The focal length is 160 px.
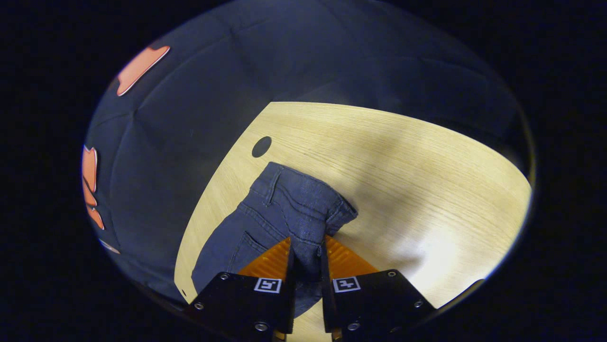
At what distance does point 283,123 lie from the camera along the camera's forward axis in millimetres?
338

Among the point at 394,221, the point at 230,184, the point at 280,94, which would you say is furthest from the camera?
the point at 280,94

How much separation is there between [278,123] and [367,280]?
0.370m

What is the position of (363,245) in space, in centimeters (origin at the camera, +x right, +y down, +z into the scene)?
(6.7, 9.1, 14.7)

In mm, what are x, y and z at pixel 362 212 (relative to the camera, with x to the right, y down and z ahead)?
(69, 51, 167)

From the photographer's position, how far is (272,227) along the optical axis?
7.68 inches

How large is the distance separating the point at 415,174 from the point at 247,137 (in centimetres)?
39.7

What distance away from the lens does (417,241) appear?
0.386 feet

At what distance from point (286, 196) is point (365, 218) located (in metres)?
0.106

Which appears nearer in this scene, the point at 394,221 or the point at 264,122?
the point at 394,221

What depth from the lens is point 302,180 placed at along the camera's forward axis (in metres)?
0.200

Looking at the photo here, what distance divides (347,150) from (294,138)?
118mm

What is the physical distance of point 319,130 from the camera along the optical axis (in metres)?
0.269

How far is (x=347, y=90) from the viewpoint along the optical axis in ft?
0.980

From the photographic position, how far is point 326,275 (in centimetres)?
7.8

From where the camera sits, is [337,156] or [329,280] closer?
[329,280]

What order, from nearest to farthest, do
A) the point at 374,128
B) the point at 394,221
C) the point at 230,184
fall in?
the point at 394,221 < the point at 374,128 < the point at 230,184

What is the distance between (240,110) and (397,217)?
1.552 ft

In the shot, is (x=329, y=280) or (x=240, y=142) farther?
(x=240, y=142)

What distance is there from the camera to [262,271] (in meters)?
0.080

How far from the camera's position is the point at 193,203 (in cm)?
39.0

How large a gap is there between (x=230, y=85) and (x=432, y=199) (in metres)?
0.522

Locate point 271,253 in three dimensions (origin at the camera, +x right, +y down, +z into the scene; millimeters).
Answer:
(-27, 74, 108)
